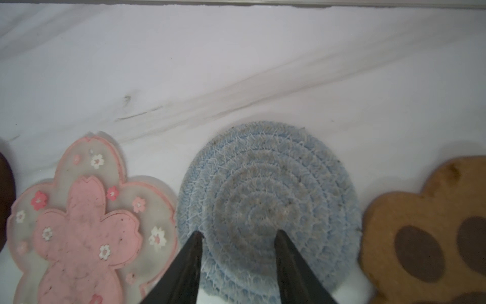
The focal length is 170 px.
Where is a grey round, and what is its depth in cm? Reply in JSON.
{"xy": [265, 200], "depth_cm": 10.3}
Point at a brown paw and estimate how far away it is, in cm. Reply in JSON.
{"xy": [425, 237], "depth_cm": 8.4}
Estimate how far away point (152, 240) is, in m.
0.12
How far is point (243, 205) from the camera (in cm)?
10.5
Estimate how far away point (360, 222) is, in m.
0.09
